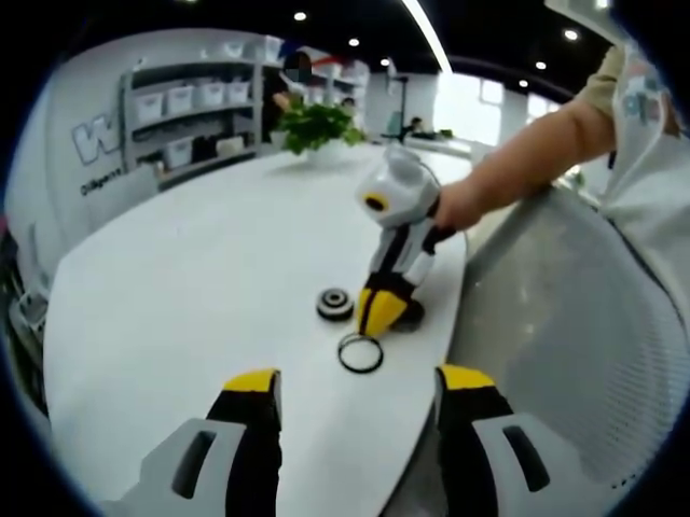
Find the distance between the spot at pixel 415,423 and the camera. Roughly 0.158 meters.
Find the distance between the spot at pixel 527,308 and the camera. Roughly 0.203 meters.
Find the distance between the spot at pixel 317,281 and the camera. Roughly 0.308 meters.
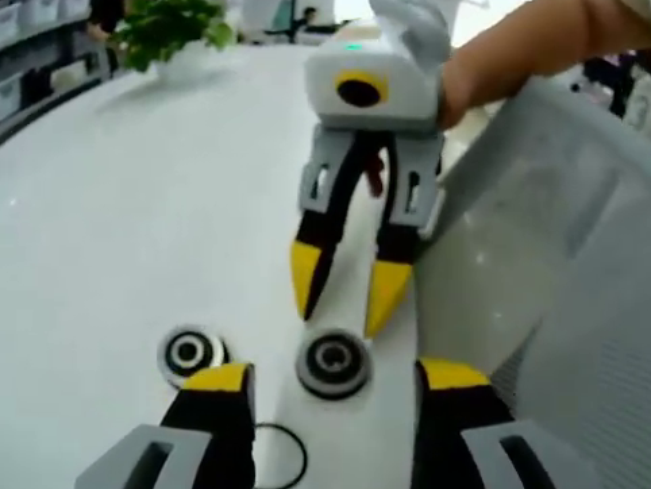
Find the distance between the spot at pixel 427,49 and the camera. Roughly 0.115 meters.
Find the distance between the spot at pixel 354,188 and the camera. Roughly 0.194 meters.
Find the distance between the spot at pixel 363,111 and the camera. Roughly 0.145 meters.
